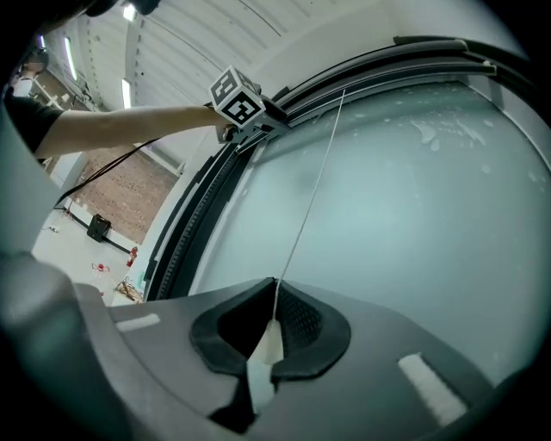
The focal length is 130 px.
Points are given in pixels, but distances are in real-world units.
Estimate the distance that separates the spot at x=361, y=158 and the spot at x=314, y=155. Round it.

11 centimetres

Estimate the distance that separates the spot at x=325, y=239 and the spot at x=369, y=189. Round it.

10 centimetres

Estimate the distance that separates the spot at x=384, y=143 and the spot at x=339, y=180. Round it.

12 centimetres

